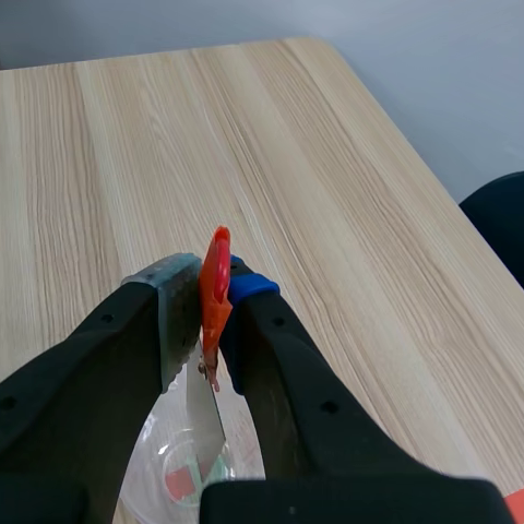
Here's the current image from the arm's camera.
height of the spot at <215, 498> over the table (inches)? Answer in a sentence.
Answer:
Relative to the table, the height of the spot at <215, 498> is 12.4 inches.
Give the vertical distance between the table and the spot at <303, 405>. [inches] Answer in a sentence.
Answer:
The spot at <303, 405> is 11.8 inches above the table.
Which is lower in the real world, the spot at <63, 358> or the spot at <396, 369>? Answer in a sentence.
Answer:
The one that's lower is the spot at <396, 369>.
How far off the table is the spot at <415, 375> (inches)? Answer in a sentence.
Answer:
Relative to the table, the height of the spot at <415, 375> is 0.0 inches.
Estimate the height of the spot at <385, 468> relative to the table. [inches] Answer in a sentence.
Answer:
Relative to the table, the height of the spot at <385, 468> is 12.1 inches.
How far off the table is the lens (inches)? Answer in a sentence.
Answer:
The lens's height over the table is 14.4 inches.
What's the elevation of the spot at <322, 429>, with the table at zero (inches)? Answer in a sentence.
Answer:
Relative to the table, the height of the spot at <322, 429> is 11.9 inches.
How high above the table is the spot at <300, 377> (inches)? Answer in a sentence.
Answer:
Relative to the table, the height of the spot at <300, 377> is 11.6 inches.
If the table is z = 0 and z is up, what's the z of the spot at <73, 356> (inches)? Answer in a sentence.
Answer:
Relative to the table, the height of the spot at <73, 356> is 11.5 inches.
